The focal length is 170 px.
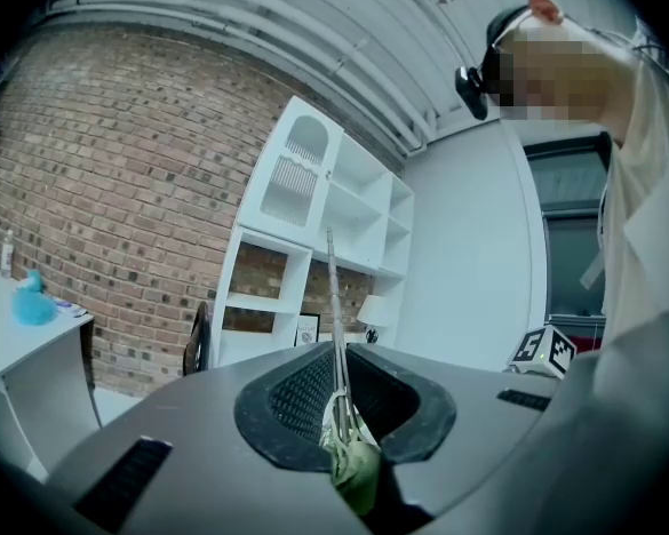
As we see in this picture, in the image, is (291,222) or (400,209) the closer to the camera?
(291,222)

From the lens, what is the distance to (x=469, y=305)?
896mm

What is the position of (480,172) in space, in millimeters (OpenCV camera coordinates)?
(1127, -726, 977)

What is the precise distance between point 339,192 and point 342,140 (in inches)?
12.20

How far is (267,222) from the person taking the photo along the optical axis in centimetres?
54.5

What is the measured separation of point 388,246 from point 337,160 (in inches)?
25.23

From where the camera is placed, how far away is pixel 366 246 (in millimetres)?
976

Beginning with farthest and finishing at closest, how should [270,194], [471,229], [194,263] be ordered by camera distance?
[471,229] → [194,263] → [270,194]

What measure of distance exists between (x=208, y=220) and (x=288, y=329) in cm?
61.3

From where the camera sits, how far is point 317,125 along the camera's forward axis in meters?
0.647

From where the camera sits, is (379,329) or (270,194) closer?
(270,194)

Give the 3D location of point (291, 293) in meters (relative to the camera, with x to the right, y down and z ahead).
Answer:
(-0.182, 0.109, 0.709)

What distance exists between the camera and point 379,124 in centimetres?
116.5

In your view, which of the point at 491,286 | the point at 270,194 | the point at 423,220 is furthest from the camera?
the point at 423,220

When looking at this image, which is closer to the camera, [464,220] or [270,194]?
[270,194]

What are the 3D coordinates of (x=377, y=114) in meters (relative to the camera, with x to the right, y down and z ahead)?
(0.360, -1.262, 1.113)

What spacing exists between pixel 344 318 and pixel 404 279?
485mm

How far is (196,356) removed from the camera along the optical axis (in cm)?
29.8

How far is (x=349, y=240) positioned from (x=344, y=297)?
394 millimetres

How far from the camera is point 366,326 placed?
1.317 metres

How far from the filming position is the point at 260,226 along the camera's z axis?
20.97 inches

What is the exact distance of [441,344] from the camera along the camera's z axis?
0.932 m

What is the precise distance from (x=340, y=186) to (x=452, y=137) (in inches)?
56.85
